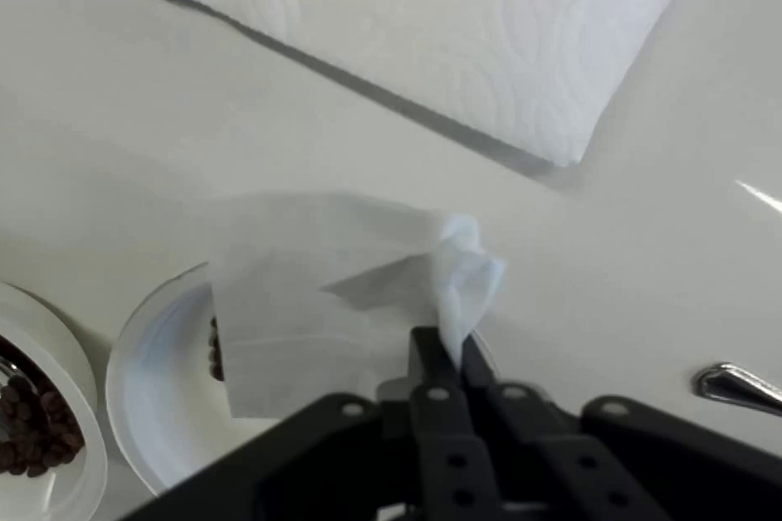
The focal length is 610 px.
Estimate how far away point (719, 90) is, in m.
0.213
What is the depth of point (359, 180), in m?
0.242
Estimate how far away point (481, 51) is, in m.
0.203
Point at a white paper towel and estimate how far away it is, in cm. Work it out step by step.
Location: (343, 268)
Edge pixels: (216, 313), (500, 275)
Size in pixels = sqrt((500 - 216)**2 + (313 - 275)**2) = 287 px
Physical size ~ 8.4 cm
Depth = focal length * physical size / size in pixels = 610 * 8.4 / 287 = 17.9 cm
